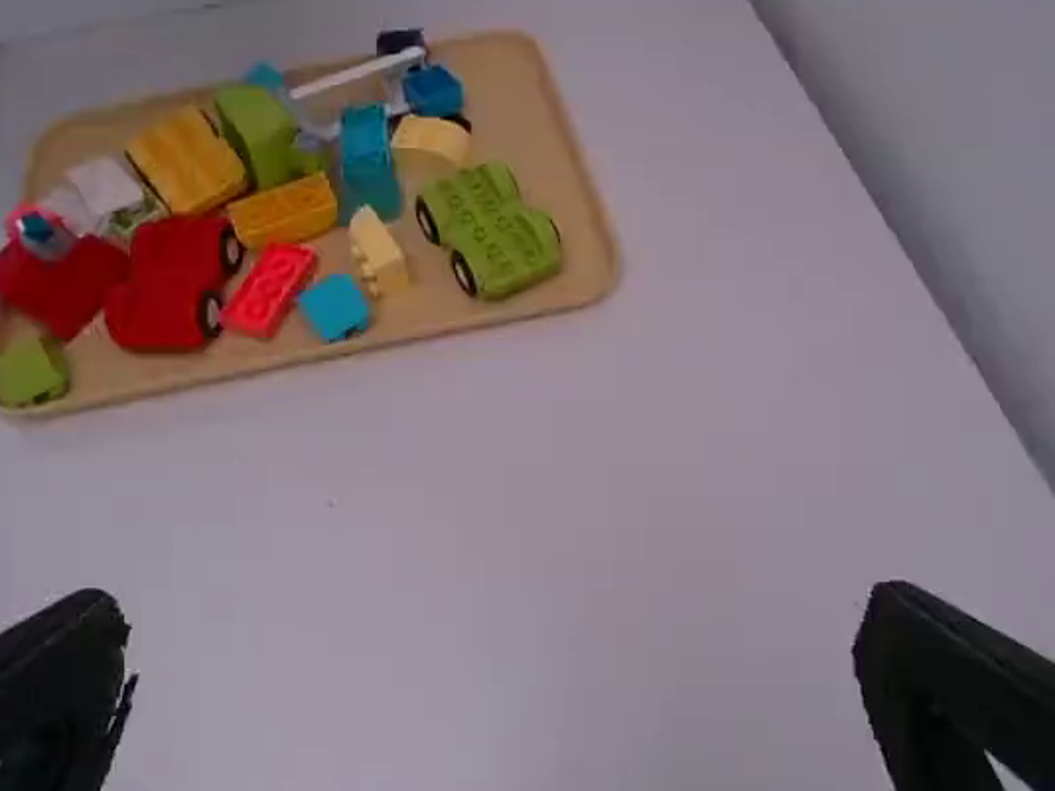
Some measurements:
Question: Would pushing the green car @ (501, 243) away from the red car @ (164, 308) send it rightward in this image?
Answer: yes

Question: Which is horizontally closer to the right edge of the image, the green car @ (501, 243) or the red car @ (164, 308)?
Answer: the green car

